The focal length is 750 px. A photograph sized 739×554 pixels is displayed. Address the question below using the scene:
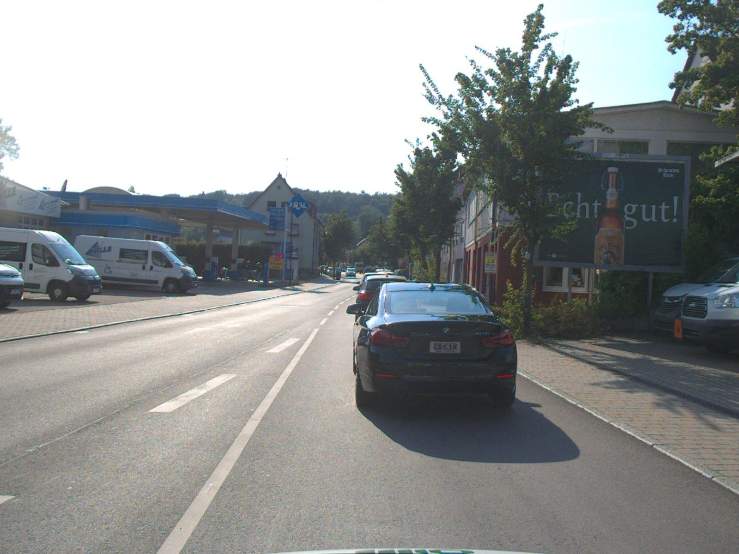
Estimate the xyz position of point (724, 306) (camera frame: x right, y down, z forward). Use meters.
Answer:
(6.32, 0.50, 13.25)

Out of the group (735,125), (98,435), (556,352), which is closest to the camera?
(98,435)

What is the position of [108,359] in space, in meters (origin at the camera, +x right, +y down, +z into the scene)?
(-4.33, 1.30, 12.40)

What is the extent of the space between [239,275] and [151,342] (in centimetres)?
5339

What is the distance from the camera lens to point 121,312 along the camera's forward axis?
76.5 feet

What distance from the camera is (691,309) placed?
14.3 meters

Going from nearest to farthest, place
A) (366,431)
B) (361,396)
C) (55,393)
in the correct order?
(366,431) → (361,396) → (55,393)

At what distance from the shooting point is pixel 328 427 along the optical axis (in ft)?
23.9

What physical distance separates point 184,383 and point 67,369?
2301 mm

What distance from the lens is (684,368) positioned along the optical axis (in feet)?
39.9

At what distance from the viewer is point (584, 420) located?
777cm

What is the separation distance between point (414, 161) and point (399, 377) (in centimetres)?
2987

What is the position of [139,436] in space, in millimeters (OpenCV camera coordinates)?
(-2075, 1375, 6761)

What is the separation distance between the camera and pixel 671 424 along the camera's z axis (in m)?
7.59

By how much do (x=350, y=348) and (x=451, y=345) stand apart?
7.68 meters

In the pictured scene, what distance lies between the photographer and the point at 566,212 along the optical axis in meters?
19.1

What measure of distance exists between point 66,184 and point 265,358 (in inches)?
1802

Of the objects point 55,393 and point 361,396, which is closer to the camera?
point 361,396

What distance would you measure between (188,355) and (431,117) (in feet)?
28.4

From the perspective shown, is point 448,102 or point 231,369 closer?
point 231,369

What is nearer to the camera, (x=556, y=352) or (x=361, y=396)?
(x=361, y=396)

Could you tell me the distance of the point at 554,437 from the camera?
7.08 metres

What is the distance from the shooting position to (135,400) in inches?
342
